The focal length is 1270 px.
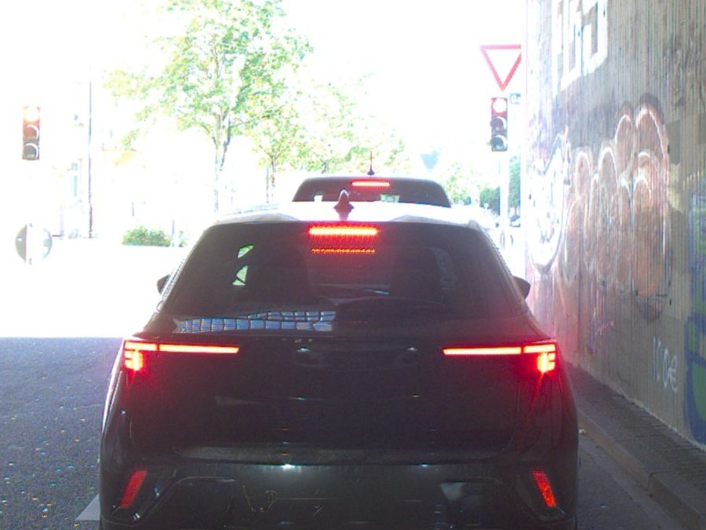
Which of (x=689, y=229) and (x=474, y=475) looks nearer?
(x=474, y=475)

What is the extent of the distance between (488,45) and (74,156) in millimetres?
42310

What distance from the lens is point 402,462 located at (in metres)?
4.26

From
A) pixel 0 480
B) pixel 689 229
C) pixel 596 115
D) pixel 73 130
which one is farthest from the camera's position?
pixel 73 130

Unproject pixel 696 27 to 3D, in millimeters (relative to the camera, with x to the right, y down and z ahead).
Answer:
(2203, -1446, 7983)

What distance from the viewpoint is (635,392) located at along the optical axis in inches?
388

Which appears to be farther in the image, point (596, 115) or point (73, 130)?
point (73, 130)

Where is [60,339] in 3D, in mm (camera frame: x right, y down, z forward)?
(-3415, 825, 14981)

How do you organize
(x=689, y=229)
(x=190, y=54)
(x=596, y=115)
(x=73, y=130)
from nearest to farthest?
(x=689, y=229)
(x=596, y=115)
(x=190, y=54)
(x=73, y=130)

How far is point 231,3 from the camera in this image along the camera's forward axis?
53685 millimetres

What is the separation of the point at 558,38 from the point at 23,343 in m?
6.75

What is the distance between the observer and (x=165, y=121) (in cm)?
5986

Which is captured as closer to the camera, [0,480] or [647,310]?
[0,480]

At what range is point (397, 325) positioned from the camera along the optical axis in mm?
4335

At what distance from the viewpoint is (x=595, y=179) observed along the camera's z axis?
1137 centimetres

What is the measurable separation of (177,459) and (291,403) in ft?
1.40

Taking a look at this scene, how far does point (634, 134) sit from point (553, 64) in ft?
12.9

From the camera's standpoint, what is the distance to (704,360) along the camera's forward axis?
25.8ft

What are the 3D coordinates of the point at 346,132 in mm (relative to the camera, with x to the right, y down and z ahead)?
(-393, -7667, 76489)

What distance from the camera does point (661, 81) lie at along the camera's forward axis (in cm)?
895

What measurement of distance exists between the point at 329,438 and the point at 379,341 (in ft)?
1.19

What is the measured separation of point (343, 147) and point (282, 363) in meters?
73.9

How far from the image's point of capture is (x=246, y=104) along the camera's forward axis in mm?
56401
